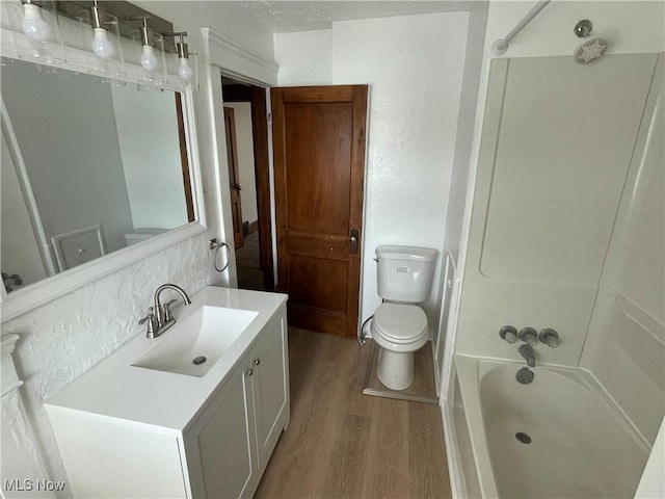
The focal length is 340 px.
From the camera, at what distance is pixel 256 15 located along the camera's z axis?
6.62 feet

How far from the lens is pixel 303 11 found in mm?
2021

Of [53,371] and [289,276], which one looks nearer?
[53,371]

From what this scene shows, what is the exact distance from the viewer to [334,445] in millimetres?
1836

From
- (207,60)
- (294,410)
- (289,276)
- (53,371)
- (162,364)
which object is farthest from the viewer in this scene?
(289,276)

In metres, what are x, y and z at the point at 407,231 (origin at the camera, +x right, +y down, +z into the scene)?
(0.56, -0.14, 2.51)

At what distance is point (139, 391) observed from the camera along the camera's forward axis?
1.04 m

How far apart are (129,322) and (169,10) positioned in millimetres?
1295

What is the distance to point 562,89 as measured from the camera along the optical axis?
153cm

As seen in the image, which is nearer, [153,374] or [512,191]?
[153,374]

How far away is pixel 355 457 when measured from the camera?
1.77 metres

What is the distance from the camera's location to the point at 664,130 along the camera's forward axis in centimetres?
143

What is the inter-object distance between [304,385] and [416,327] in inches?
33.3

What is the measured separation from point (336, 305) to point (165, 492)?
6.05ft

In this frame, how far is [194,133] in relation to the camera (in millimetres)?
1623

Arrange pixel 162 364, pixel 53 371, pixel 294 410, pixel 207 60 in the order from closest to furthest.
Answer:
pixel 53 371 < pixel 162 364 < pixel 207 60 < pixel 294 410

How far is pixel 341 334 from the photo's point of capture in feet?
9.21

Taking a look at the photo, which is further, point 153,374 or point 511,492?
point 511,492

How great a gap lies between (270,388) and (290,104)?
6.16 ft

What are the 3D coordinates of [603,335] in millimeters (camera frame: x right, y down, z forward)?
(1387, 439, 1721)

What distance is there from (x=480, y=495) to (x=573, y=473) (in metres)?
0.69

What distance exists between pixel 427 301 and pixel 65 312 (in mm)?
2283

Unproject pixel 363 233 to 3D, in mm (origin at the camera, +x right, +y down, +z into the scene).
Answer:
(232, -122, 2543)
